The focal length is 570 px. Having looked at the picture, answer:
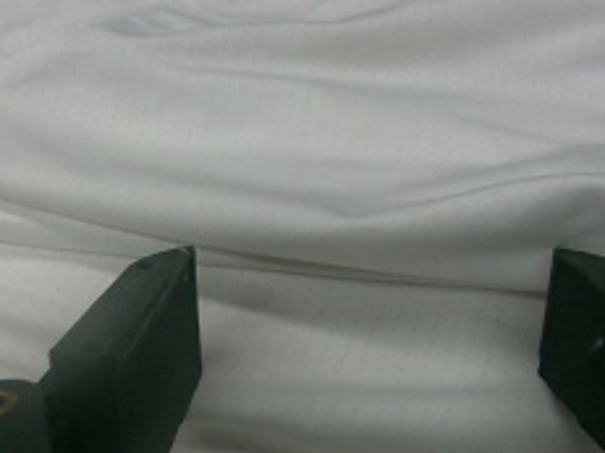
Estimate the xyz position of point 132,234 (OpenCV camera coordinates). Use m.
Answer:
(-0.043, 0.002, 0.144)

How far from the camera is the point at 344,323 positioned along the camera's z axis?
128 millimetres

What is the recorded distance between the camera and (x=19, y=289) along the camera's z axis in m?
0.135

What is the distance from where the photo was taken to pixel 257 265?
138 millimetres

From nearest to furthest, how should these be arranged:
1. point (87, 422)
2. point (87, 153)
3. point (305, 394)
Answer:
1. point (87, 422)
2. point (305, 394)
3. point (87, 153)

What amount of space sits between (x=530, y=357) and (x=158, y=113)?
114mm

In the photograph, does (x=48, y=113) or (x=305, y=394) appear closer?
(x=305, y=394)

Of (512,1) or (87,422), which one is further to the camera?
(512,1)

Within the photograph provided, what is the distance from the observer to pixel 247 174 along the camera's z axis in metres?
0.142

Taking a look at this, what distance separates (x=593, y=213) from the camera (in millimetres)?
110

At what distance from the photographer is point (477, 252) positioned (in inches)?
4.74

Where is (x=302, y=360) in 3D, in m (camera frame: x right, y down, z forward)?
(0.000, 0.029, 0.122)

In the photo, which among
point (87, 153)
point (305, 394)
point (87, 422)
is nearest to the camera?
point (87, 422)

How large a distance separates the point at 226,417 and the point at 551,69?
131 mm

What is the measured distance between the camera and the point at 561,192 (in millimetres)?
109

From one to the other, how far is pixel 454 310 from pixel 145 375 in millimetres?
74

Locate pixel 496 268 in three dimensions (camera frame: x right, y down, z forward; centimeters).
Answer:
(4.2, 0.9, 12.3)

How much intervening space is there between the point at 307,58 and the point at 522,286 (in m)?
0.090

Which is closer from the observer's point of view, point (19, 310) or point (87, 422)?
point (87, 422)

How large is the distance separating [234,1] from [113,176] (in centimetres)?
7.9

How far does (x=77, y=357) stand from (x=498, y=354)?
3.35 inches

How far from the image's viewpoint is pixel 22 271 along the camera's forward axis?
0.457 feet

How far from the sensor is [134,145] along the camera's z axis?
0.497ft
